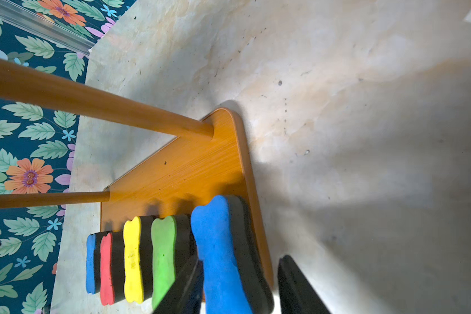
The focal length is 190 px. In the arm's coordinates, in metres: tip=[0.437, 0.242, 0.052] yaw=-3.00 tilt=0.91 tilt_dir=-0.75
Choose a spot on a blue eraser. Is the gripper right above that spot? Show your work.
Blue eraser: at (221, 256)
Spot straight below the gripper: (269, 251)
Offset right in the image ≈ -0.015 m
Offset up in the image ≈ 0.000 m
Image right, in the arm's axes = (cos(yaw), sin(yaw)) = (cos(-3.00), sin(-3.00)) = (-0.990, -0.141)
Image up, in the arm's axes = (-sin(yaw), cos(yaw)) = (0.141, -0.990)
Move = offset right × image right + offset up × image up = -0.015 × (-0.990, -0.141) + 0.000 × (0.141, -0.990) = (0.015, 0.002) m
Goal = tip + move = (0.437, 0.242) + (0.015, 0.002) = (0.452, 0.244) m
Length of the move = √(0.015² + 0.002²) = 0.015 m
Lined up (within 0.02 m)? 0.015 < 0.02, so yes
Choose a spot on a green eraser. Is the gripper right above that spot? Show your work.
Green eraser: at (163, 256)
Spot straight below the gripper: (269, 251)
Offset right in the image ≈ -0.081 m
Offset up in the image ≈ -0.012 m
Image right, in the arm's axes = (cos(yaw), sin(yaw)) = (cos(-3.00), sin(-3.00)) = (-0.990, -0.141)
Image up, in the arm's axes = (-sin(yaw), cos(yaw)) = (0.141, -0.990)
Move = offset right × image right + offset up × image up = -0.081 × (-0.990, -0.141) + (-0.012) × (0.141, -0.990) = (0.078, 0.023) m
Goal = tip + move = (0.437, 0.242) + (0.078, 0.023) = (0.515, 0.265) m
Length of the move = √(0.078² + 0.023²) = 0.081 m
Lined up (within 0.02 m)? 0.081 ≥ 0.02, so no
